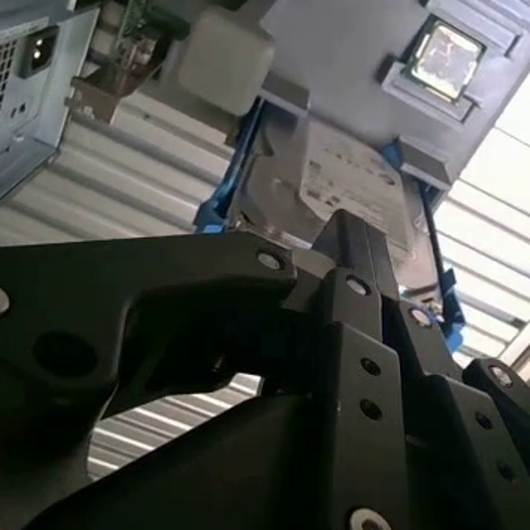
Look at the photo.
What's the processor chip's width?
About 3.6 cm, judging by the image.
